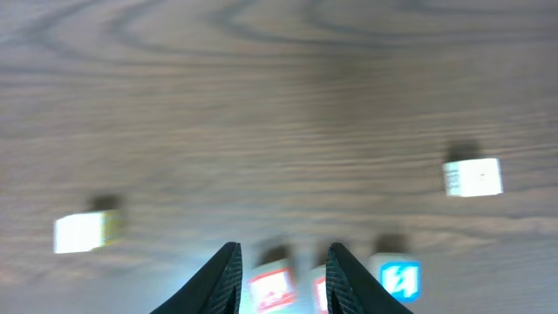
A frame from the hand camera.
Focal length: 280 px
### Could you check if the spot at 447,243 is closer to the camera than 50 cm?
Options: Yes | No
Yes

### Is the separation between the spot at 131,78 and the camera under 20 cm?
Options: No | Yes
No

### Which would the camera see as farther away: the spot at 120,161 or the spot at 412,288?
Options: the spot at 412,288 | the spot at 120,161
the spot at 120,161

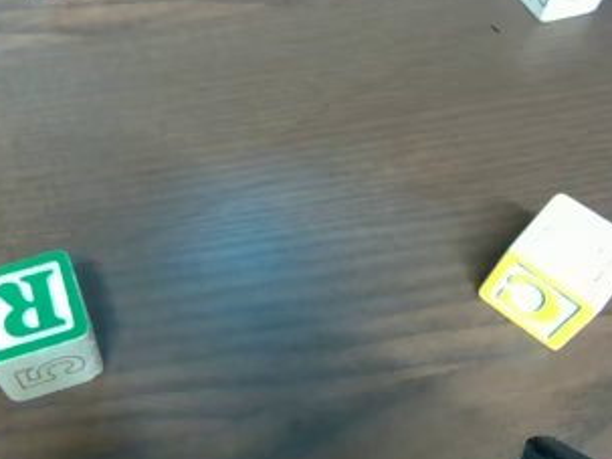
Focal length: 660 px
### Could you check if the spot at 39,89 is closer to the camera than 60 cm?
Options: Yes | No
Yes

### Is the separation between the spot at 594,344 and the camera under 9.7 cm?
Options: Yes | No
No

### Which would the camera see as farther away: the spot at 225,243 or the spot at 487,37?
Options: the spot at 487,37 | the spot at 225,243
the spot at 487,37

